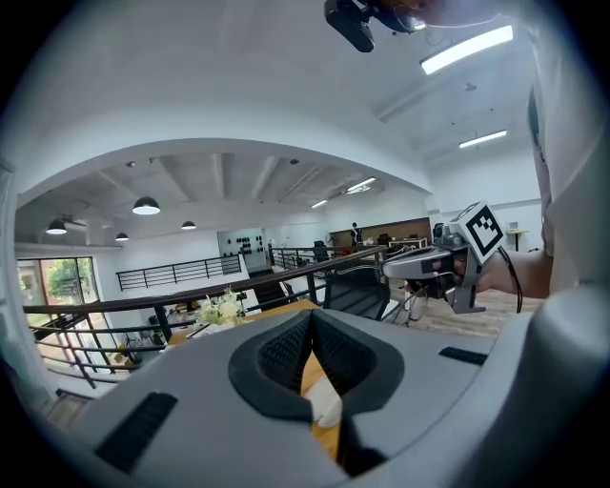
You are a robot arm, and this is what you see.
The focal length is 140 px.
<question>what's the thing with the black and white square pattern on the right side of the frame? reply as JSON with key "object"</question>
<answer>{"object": "fiducial marker"}</answer>
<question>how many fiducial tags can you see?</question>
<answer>just one</answer>
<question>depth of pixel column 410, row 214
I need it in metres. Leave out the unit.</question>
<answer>4.93</answer>
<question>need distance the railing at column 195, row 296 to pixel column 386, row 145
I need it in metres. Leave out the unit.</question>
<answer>3.66</answer>
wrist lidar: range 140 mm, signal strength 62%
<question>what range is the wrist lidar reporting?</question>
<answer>140 mm</answer>
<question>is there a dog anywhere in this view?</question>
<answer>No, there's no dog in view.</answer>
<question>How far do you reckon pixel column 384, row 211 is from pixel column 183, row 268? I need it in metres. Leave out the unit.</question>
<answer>9.13</answer>
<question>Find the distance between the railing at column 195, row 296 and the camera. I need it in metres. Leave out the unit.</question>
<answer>0.88</answer>
